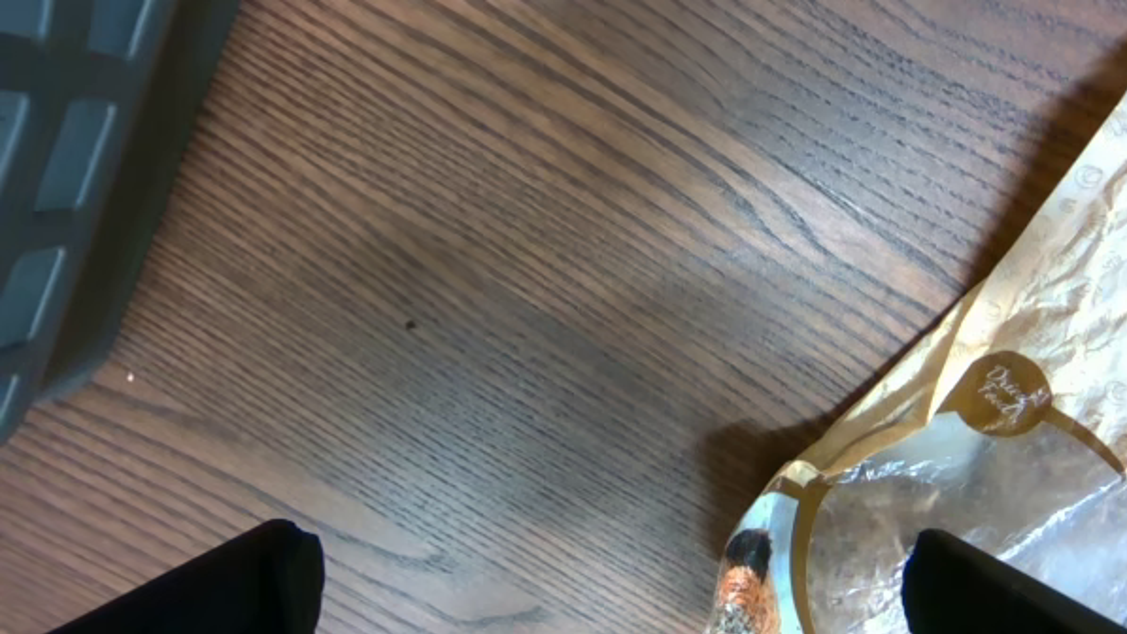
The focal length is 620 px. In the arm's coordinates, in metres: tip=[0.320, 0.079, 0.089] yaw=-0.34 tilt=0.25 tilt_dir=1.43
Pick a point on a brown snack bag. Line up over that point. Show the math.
Brown snack bag: pixel (1022, 442)
Spot straight below the gripper: (620, 383)
Offset right in the picture: about 0.106 m
Offset up in the picture: about -0.006 m
Picture right, in the arm's axes = (cos(yaw), sin(yaw)) = (cos(-0.34), sin(-0.34)) = (0.943, -0.333)
Picture up, in the arm's axes = (-sin(yaw), cos(yaw)) = (0.333, 0.943)
Move = offset right * picture right + offset up * picture up = 0.106 * (0.943, -0.333) + (-0.006) * (0.333, 0.943) = (0.098, -0.041) m
New position = tip + move = (0.320, 0.079) + (0.098, -0.041) = (0.418, 0.038) m
Distance to move = sqrt(0.098^2 + (-0.041)^2) = 0.106 m
Lined up before moving (within 0.02 m)? 0.106 >= 0.02, so no
